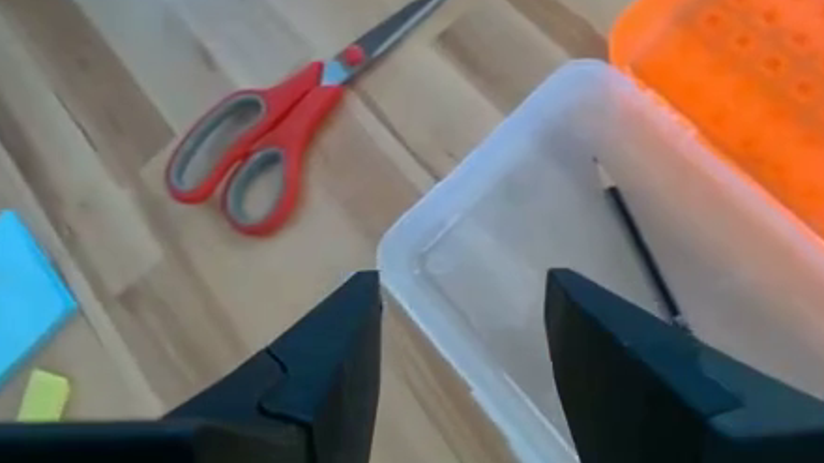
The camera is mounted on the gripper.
Say whether the arm needs to shift left or right to align with the yellow block. left
How big a vertical shift, in the gripper frame, aims the gripper at the yellow block? 15.3 cm down
